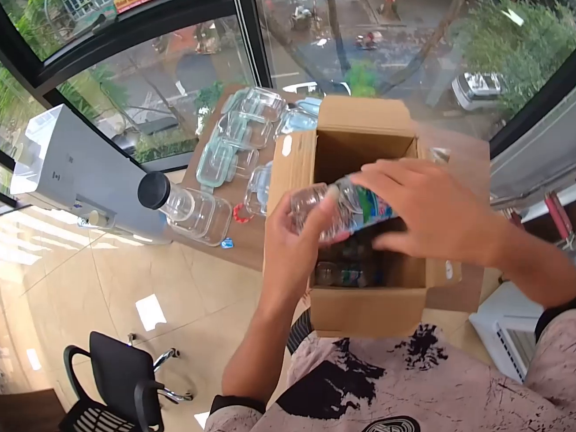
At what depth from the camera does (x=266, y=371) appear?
339 millimetres

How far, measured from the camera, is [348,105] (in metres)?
0.42

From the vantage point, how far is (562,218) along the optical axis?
717 mm

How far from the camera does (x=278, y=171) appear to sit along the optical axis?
0.42 meters

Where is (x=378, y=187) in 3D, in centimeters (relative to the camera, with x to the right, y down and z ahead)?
(8.5, -2.6, 24.3)

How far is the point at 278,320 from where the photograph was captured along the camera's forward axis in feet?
0.97

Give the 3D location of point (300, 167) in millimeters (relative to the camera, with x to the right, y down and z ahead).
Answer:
(19, -74, 410)

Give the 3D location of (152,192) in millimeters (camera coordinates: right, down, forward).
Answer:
(-291, -40, 526)

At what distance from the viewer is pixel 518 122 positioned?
777 mm

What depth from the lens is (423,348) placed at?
376 millimetres

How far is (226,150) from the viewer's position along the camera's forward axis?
2.592 feet

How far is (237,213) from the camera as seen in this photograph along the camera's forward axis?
767mm
